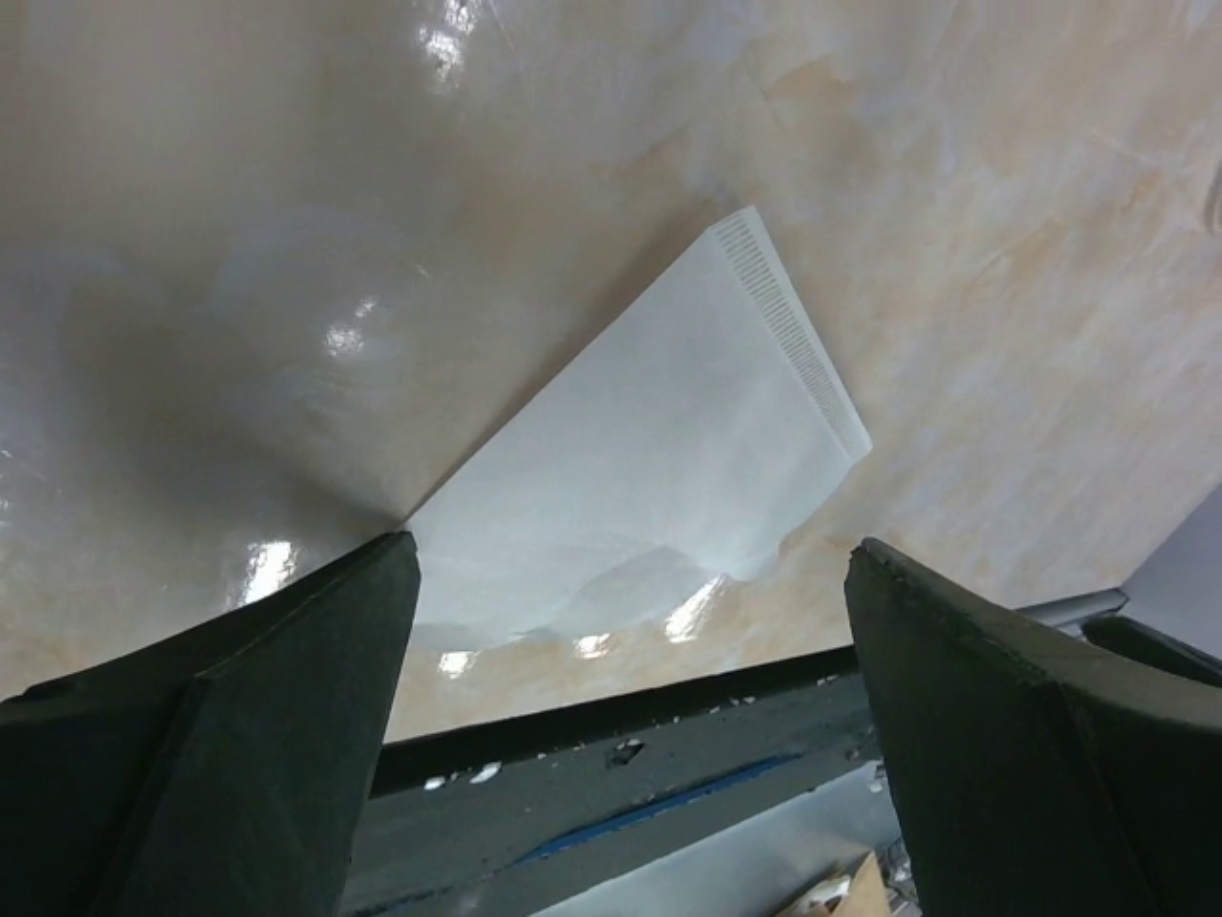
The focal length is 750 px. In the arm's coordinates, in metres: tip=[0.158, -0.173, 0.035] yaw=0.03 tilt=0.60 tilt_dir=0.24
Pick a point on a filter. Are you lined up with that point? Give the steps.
Filter: at (701, 428)
Spot straight below the gripper: (562, 482)
Error right in the image ≈ 0.038 m
Error up in the image ≈ -0.001 m
Image right, in the arm's axes = (cos(yaw), sin(yaw)) = (cos(0.03), sin(0.03)) = (1.000, 0.030)
Image up, in the arm's axes = (-sin(yaw), cos(yaw)) = (-0.030, 1.000)
Move = error right × image right + error up × image up = 0.038 × (1.000, 0.030) + (-0.001) × (-0.030, 1.000) = (0.038, 0.000) m
New position = tip + move = (0.158, -0.173) + (0.038, 0.000) = (0.196, -0.173) m
Length of the move = √(0.038² + 0.000²) = 0.038 m
Lined up (within 0.02 m)? 0.038 ≥ 0.02, so no
